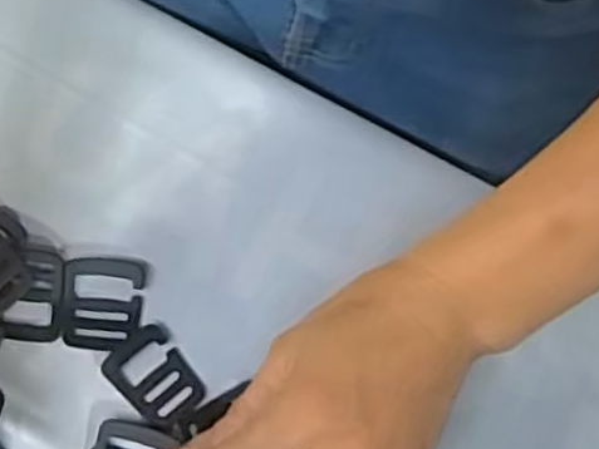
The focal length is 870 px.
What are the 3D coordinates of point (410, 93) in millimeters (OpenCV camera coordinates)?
(53, -66, 456)

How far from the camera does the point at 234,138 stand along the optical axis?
43.9cm

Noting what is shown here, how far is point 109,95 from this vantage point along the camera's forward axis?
0.437 metres

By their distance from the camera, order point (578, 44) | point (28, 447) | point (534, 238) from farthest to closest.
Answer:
point (578, 44)
point (28, 447)
point (534, 238)

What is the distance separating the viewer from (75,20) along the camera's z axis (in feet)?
1.477

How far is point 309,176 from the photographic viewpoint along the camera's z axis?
0.437 m

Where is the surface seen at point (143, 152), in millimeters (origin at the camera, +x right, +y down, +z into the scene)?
(-78, -36, 430)

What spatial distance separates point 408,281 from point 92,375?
0.152 m

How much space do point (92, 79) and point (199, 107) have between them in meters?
0.057

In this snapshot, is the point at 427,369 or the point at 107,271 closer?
the point at 427,369

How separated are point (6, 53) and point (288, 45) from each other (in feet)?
0.486

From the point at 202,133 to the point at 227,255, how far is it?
66mm

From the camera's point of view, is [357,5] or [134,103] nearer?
[357,5]

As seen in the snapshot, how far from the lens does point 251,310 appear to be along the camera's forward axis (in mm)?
410

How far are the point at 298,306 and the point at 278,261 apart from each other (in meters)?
0.024

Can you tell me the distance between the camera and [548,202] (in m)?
0.313

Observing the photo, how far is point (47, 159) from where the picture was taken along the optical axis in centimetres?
41.7

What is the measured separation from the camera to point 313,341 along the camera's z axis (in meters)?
0.330

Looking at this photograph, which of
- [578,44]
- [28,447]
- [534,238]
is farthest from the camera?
[578,44]

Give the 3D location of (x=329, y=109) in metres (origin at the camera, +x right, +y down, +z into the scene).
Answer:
(0.014, -0.058, 0.452)

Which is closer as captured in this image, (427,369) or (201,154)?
(427,369)

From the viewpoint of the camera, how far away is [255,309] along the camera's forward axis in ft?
1.347

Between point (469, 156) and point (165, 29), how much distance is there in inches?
6.86
